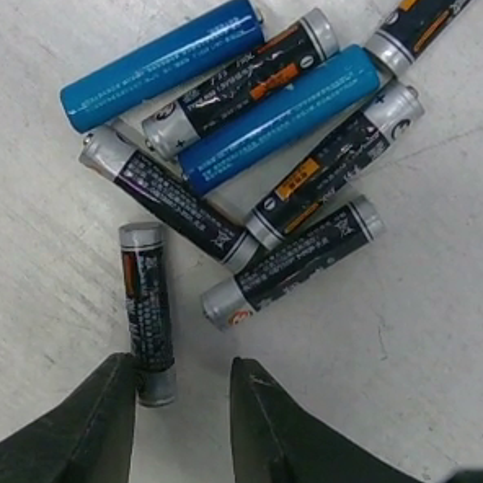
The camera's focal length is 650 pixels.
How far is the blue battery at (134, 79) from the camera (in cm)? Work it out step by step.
True size ≈ 4.2 cm
Edge pixels: (66, 115), (256, 17)
Size in pixels = sqrt((256 - 66)^2 + (115 - 17)^2) = 214 px
Depth = focal length * true size / size in pixels = 650 * 4.2 / 214 = 12.8 cm
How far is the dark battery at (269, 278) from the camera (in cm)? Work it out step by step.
True size ≈ 4.2 cm
Edge pixels: (208, 317), (376, 213)
Size in pixels = sqrt((376 - 208)^2 + (317 - 213)^2) = 198 px
Depth = focal length * true size / size in pixels = 650 * 4.2 / 198 = 13.8 cm
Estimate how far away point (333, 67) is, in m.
0.125
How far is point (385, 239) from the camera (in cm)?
14.2
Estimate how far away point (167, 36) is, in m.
0.127
